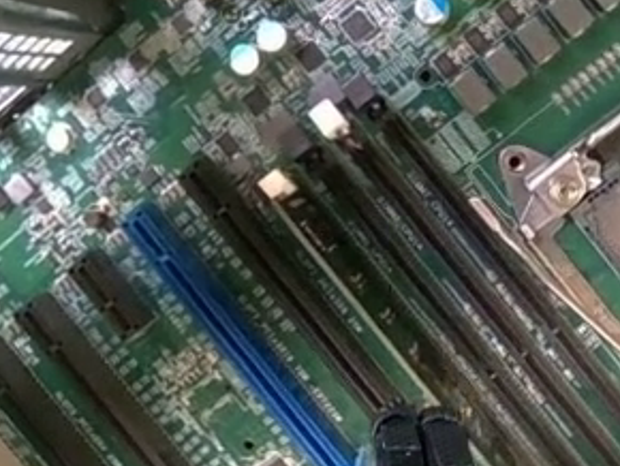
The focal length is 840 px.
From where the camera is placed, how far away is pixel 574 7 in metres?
0.202

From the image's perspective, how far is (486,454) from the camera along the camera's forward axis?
0.222m

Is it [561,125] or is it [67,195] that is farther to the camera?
[67,195]

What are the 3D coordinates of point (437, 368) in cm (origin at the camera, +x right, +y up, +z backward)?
(3.4, -3.6, -22.5)

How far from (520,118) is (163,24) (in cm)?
9.8

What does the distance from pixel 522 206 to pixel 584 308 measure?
1.25 inches

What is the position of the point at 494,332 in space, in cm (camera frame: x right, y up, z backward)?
(4.9, -2.6, -22.1)

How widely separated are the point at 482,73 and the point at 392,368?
3.23 inches

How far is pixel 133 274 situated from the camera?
0.781ft

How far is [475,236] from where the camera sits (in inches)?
8.50

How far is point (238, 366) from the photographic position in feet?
0.743

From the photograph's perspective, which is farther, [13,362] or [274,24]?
[13,362]

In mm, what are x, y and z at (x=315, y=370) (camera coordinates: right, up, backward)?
(2, -38, -234)

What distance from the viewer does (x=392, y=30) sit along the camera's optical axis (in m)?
0.217

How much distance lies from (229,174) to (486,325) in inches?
3.14

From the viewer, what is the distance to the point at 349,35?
0.218 meters

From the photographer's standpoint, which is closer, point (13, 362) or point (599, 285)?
point (599, 285)

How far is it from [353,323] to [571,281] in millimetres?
59

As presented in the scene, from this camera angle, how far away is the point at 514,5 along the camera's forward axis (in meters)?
0.211

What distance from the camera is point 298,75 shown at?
22.2cm

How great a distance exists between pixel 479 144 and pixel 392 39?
0.117ft
